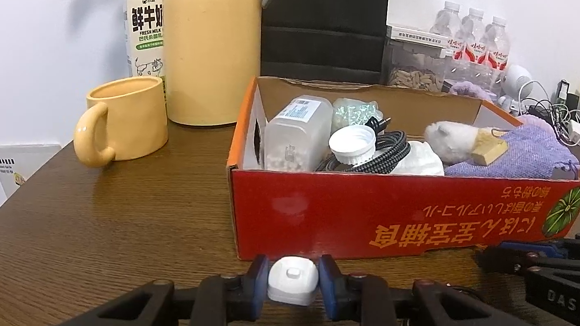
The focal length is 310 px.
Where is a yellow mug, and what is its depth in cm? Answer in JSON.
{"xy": [123, 124], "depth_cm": 28.9}
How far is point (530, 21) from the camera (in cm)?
49.7
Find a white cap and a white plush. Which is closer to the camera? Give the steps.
White cap: at (352, 144), depth ~ 25.7 cm
White plush: at (451, 141), depth ~ 31.6 cm
Compare the depths: 25.7 < 31.6
Closer: white cap
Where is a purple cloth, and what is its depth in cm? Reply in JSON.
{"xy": [533, 154], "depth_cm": 20.0}
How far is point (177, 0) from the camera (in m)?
0.31
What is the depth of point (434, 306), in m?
0.08
